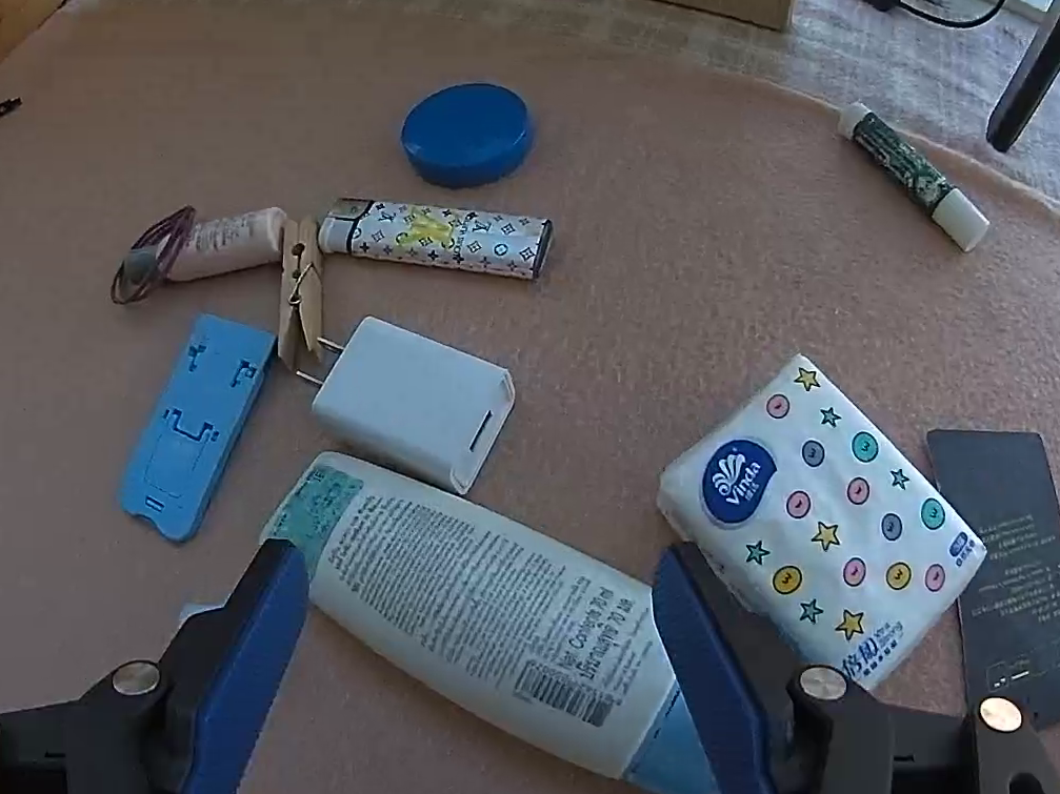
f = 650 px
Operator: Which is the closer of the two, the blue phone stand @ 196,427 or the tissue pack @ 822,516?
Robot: The tissue pack
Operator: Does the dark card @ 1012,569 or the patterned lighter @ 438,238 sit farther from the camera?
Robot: The patterned lighter
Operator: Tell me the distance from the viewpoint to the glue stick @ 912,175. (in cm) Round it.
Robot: 19 cm
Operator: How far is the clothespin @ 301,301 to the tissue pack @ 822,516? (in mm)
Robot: 171 mm
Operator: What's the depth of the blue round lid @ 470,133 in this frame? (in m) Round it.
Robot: 0.23 m
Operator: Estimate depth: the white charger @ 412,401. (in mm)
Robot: 176 mm
